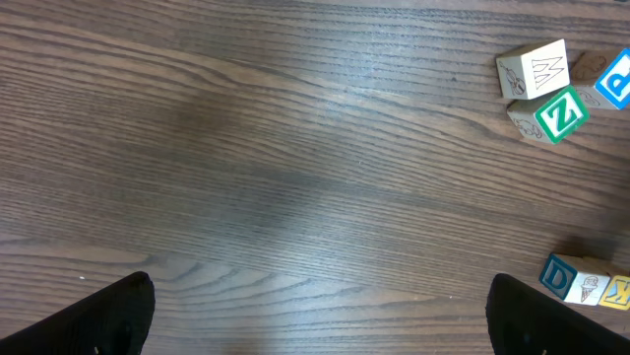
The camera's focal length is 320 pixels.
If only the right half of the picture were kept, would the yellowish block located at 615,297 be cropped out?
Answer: No
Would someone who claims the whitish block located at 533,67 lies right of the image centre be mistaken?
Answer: No
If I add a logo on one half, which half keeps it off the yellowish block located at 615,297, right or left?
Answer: Left
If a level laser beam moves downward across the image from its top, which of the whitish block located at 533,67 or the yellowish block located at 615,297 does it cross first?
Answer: The whitish block
